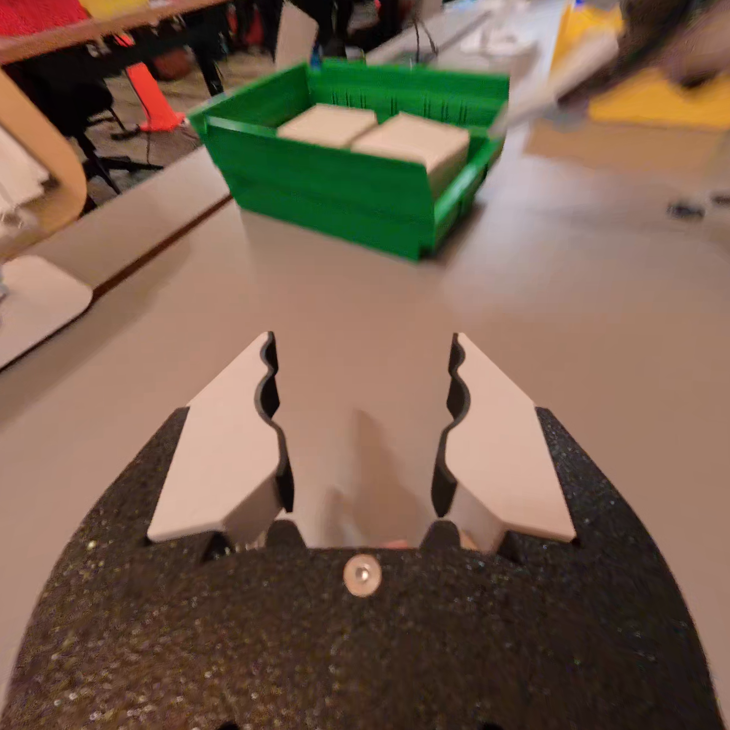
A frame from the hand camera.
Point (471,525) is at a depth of 7 centimeters.
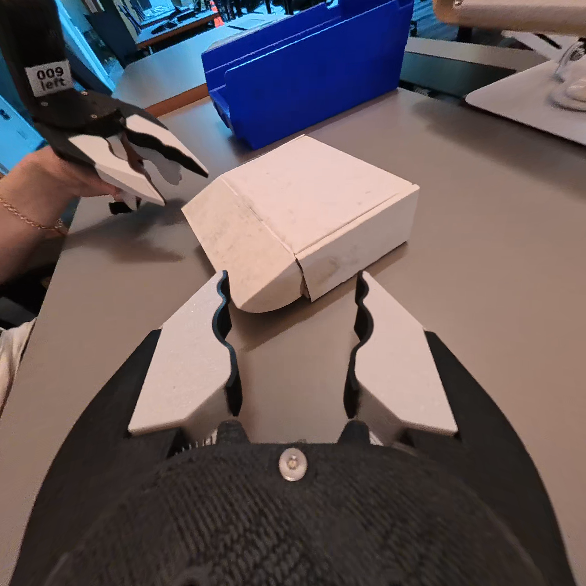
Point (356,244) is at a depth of 18 centimeters.
